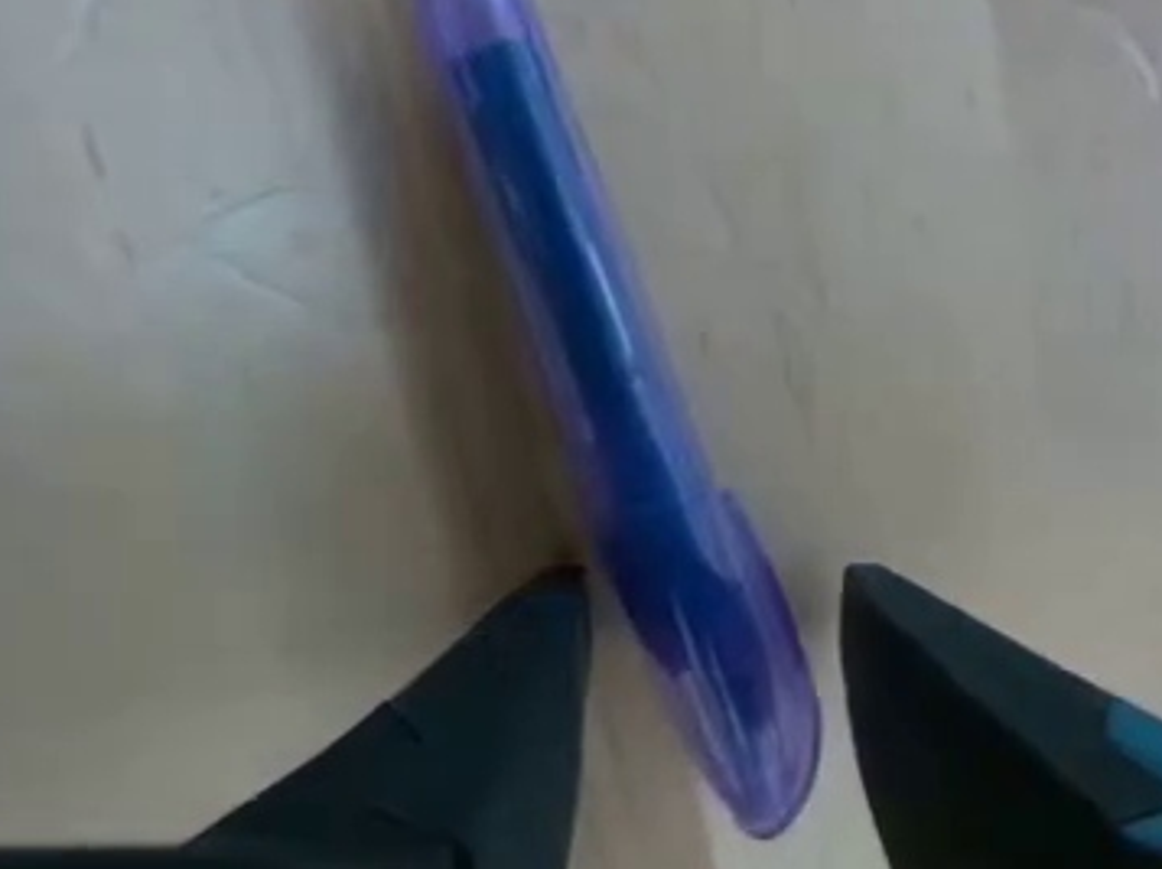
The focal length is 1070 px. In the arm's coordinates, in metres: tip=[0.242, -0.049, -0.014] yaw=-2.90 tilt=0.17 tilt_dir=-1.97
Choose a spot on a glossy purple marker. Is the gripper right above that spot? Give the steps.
Glossy purple marker: pixel (610, 398)
Spot straight below the gripper: (731, 621)
Offset right in the image ≈ -0.013 m
Offset up in the image ≈ 0.024 m
Image right, in the arm's axes = (cos(yaw), sin(yaw)) = (cos(-2.90), sin(-2.90)) = (-0.971, -0.239)
Image up, in the arm's axes = (-sin(yaw), cos(yaw)) = (0.239, -0.971)
Move = offset right × image right + offset up × image up = -0.013 × (-0.971, -0.239) + 0.024 × (0.239, -0.971) = (0.018, -0.020) m
Goal = tip + move = (0.242, -0.049) + (0.018, -0.020) = (0.260, -0.069) m
Length of the move = √(0.018² + (-0.020)²) = 0.027 m
Lined up (within 0.02 m)? 0.027 ≥ 0.02, so no
